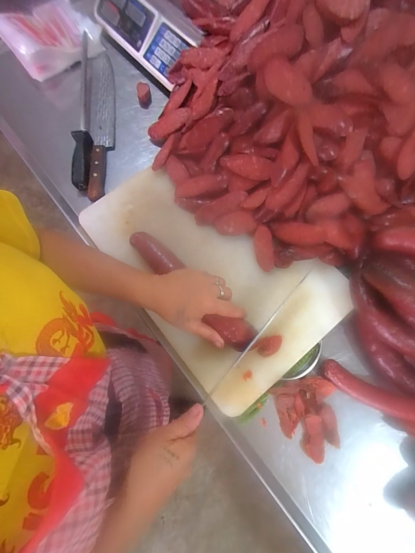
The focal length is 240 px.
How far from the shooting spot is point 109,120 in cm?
53.4

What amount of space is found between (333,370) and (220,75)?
52.5cm

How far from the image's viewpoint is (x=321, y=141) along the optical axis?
1.271ft

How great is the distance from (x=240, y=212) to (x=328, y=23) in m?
0.30

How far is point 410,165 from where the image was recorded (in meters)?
0.42

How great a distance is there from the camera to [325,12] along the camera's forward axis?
37.0 cm

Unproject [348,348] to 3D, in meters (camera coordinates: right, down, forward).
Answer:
(0.232, 0.119, 0.402)

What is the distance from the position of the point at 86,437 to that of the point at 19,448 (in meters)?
0.06

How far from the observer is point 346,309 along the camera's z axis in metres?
0.40

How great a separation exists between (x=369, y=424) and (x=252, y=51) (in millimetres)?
625

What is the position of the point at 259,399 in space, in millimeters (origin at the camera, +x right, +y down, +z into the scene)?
(79, 187, 373)

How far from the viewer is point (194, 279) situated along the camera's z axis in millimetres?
350

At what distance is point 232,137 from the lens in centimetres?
43.0

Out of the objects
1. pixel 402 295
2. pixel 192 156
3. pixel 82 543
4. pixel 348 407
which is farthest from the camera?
pixel 192 156

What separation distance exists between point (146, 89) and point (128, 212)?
0.31 meters

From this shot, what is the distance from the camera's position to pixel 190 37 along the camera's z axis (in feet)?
1.69

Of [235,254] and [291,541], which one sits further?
[291,541]

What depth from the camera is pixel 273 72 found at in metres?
0.39

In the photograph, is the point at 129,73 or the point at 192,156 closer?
the point at 192,156

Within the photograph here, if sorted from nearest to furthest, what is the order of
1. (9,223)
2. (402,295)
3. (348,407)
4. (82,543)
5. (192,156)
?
1. (82,543)
2. (9,223)
3. (402,295)
4. (348,407)
5. (192,156)

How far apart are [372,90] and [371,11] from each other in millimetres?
114

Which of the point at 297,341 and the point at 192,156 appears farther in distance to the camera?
the point at 192,156

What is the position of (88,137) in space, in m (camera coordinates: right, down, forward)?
(-0.241, -0.282, 0.497)
